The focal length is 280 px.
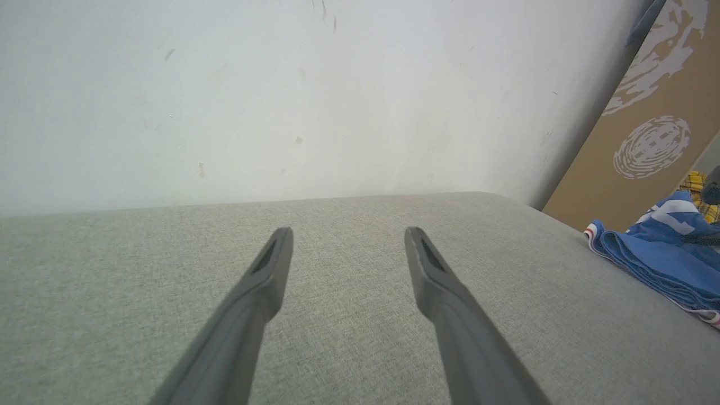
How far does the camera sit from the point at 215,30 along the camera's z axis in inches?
11.57

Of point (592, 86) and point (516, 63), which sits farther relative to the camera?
point (592, 86)

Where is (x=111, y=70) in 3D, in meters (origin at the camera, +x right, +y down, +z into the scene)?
(-0.244, -0.124, 0.265)

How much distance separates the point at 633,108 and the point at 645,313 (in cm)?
64.8

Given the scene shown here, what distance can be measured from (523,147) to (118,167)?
88.3 centimetres

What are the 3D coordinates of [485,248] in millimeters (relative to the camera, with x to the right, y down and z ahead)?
(138, 58, 303)

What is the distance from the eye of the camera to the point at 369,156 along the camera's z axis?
0.51 metres

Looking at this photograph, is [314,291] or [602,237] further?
[602,237]

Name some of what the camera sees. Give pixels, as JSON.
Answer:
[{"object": "garment", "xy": [664, 253]}]

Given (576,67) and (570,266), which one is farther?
(576,67)

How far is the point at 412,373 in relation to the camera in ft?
0.49

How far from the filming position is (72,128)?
272mm

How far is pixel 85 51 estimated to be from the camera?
0.812 ft

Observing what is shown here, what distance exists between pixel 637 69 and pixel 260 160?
87.6 cm

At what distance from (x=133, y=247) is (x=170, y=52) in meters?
0.20

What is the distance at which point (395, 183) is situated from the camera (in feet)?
1.92

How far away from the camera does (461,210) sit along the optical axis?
1.317 feet

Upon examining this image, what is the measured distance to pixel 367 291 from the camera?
202mm
